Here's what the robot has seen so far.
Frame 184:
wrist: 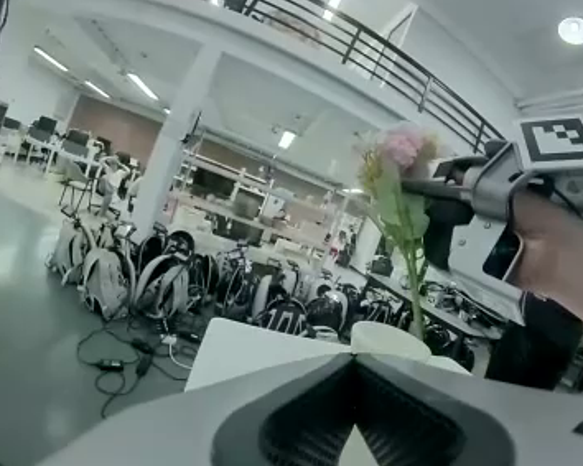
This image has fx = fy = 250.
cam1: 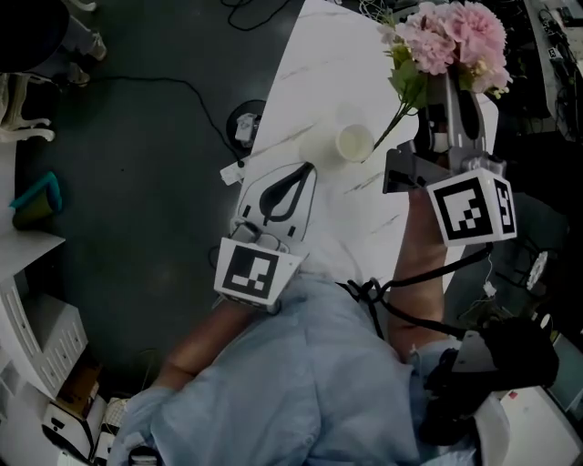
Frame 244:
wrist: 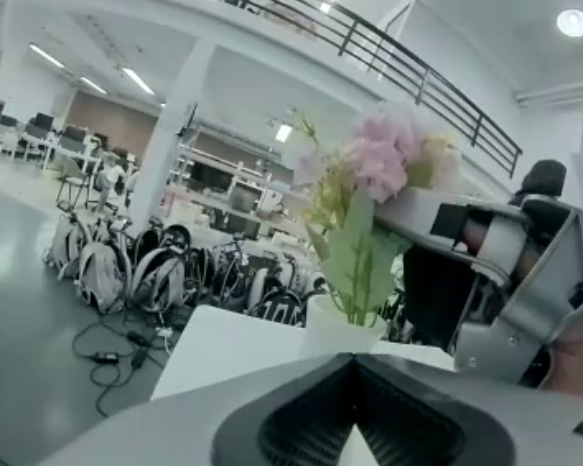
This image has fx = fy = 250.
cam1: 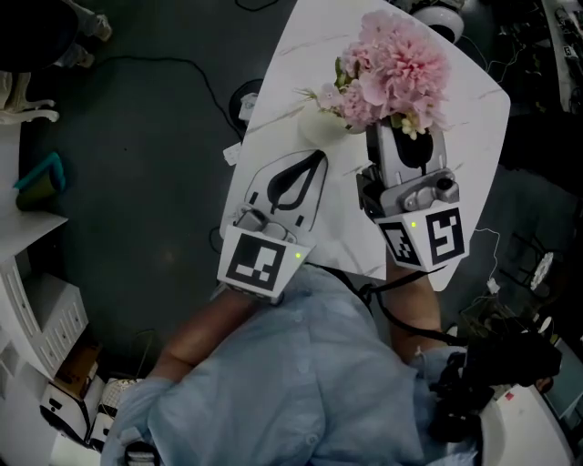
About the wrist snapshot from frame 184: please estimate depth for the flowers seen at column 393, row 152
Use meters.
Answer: From the look of it, the flowers seen at column 393, row 152 are 0.22 metres from the camera.
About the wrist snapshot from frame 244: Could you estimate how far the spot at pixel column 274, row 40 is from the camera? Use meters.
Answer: Along the camera's viewing axis, the spot at pixel column 274, row 40 is 2.34 metres out.
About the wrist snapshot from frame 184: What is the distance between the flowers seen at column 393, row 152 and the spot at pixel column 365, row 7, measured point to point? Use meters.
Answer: distance from the flowers seen at column 393, row 152 to the spot at pixel column 365, row 7 is roughly 5.82 metres
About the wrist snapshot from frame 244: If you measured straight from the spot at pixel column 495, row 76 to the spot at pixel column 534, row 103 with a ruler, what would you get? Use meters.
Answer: The 3D distance between the spot at pixel column 495, row 76 and the spot at pixel column 534, row 103 comes to 0.98 metres.
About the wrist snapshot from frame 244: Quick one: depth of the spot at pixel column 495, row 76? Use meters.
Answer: The camera depth at the spot at pixel column 495, row 76 is 3.12 metres.
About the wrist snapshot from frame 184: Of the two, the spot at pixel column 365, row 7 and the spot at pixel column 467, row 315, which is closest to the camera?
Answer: Weighing the spot at pixel column 365, row 7 against the spot at pixel column 467, row 315 for camera distance, the nearer is the spot at pixel column 467, row 315.
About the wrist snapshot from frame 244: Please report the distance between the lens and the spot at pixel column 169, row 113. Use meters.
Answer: Seen from the camera, the spot at pixel column 169, row 113 lies at a depth of 2.36 metres.
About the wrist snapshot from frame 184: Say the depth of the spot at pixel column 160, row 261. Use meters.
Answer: The camera sees the spot at pixel column 160, row 261 at a depth of 1.64 metres.
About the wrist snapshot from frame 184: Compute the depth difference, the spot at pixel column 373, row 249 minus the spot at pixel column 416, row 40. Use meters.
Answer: The depth of the spot at pixel column 373, row 249 exceeds that of the spot at pixel column 416, row 40 by 3.97 metres.
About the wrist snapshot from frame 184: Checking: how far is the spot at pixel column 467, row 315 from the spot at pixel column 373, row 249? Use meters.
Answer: The spot at pixel column 373, row 249 lies at a distance from the spot at pixel column 467, row 315 of about 5.78 metres.
